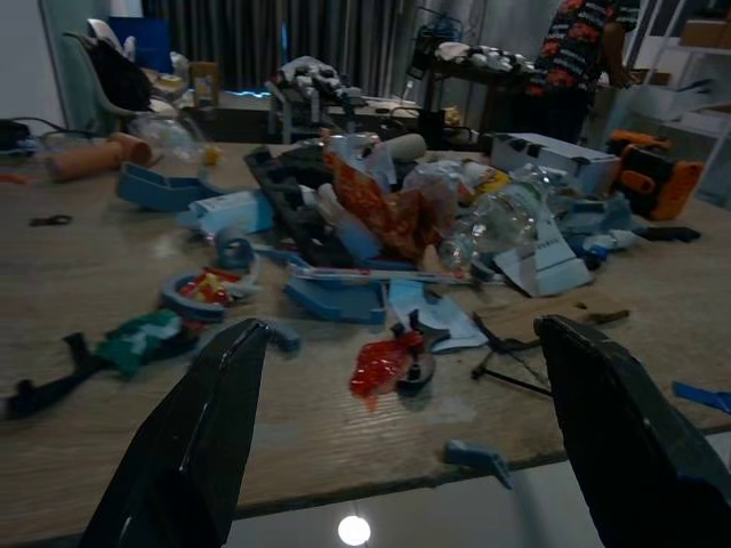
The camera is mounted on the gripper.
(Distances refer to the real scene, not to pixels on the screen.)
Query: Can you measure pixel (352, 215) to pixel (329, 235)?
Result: 2.9 centimetres
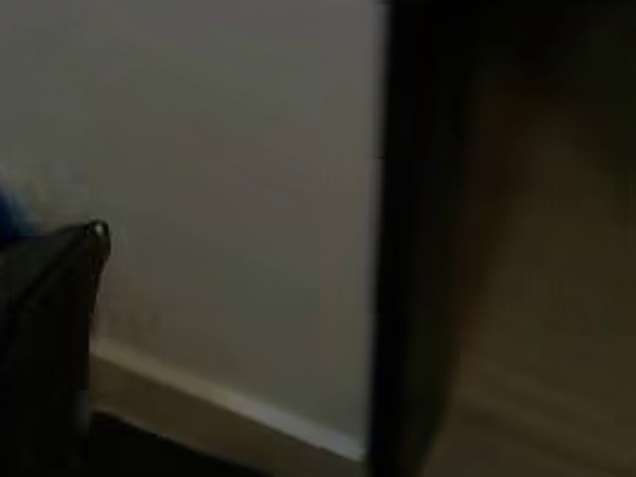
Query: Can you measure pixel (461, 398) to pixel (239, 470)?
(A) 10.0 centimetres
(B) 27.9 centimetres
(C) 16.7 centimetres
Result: B
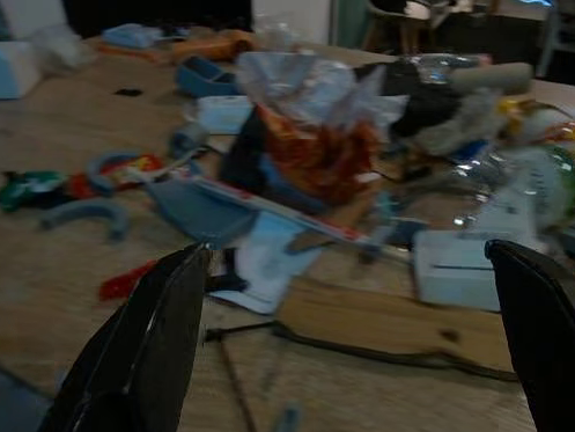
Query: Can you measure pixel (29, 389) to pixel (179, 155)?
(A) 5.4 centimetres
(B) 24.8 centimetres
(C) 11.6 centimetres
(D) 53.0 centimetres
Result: B
